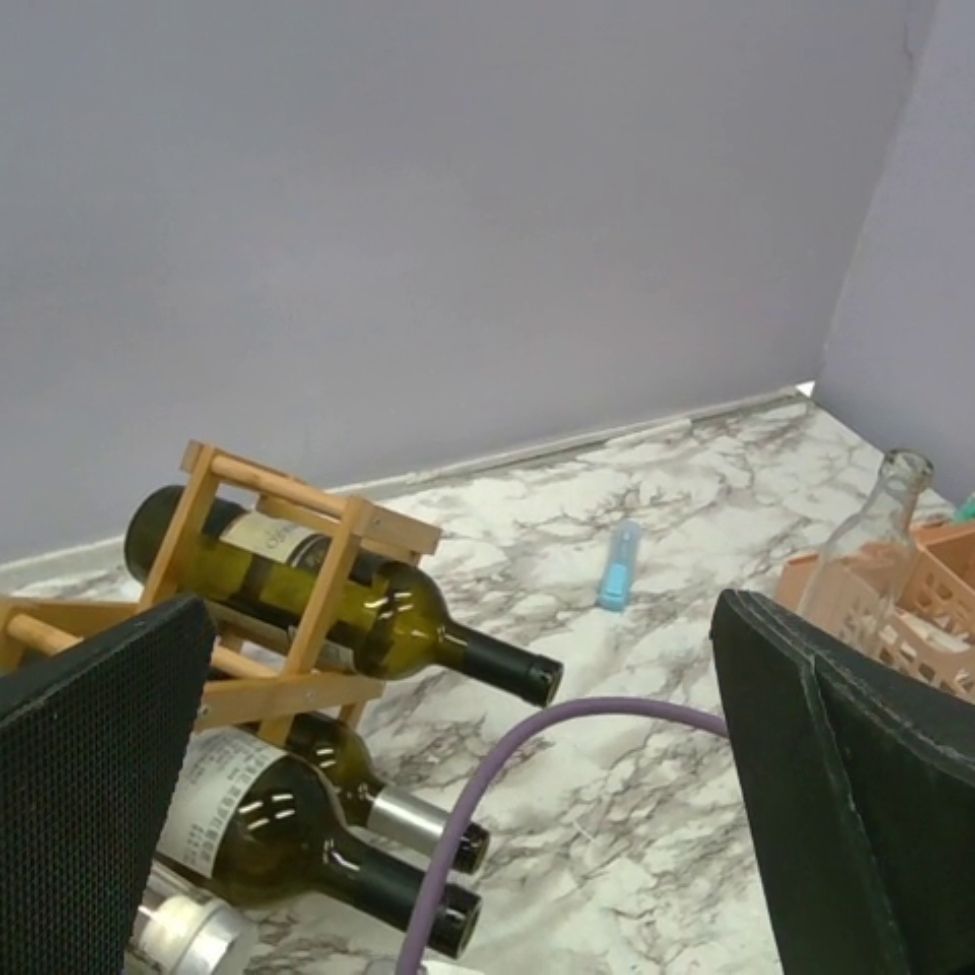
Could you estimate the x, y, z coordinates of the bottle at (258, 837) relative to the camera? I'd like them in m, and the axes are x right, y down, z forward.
[-0.115, 0.159, 0.411]
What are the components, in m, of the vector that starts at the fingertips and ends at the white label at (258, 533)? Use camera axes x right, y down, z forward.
[-0.147, 0.003, 0.407]
